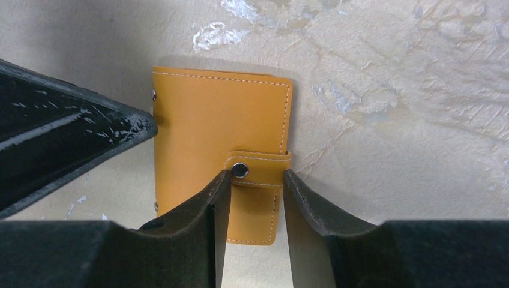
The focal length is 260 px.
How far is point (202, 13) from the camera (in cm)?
14.5
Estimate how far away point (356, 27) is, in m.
0.136
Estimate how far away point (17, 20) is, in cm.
16.2
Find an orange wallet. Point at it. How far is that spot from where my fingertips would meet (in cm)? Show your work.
Where the fingertips would meet: pixel (256, 175), depth ≈ 15.0 cm
Orange wallet: pixel (221, 110), depth ≈ 14.8 cm
Ahead = object depth - fingertip depth = 14.8 - 15.0 = -0.2 cm
Right of the fingertips ≈ -2.0 cm
Down from the fingertips ≈ -3.6 cm
Distance = sqrt(ahead^2 + right^2 + down^2) = sqrt((-0.2)^2 + (-2.0)^2 + (-3.6)^2) = 4.1 cm
